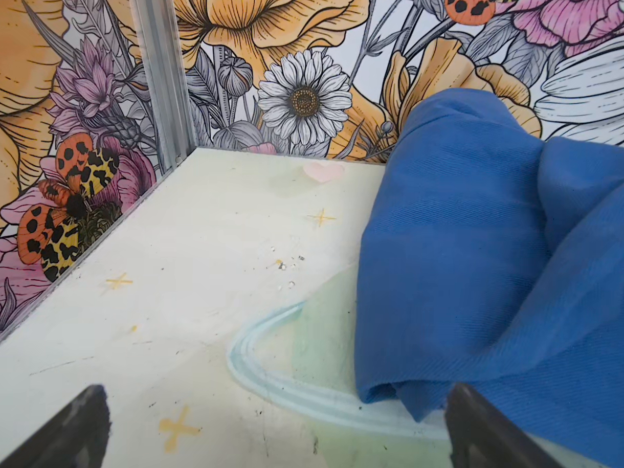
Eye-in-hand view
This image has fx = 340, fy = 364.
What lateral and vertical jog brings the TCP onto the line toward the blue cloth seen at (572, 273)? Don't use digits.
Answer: Right one hundred twenty-one millimetres, up four millimetres
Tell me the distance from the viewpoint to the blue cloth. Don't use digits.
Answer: One hundred forty millimetres
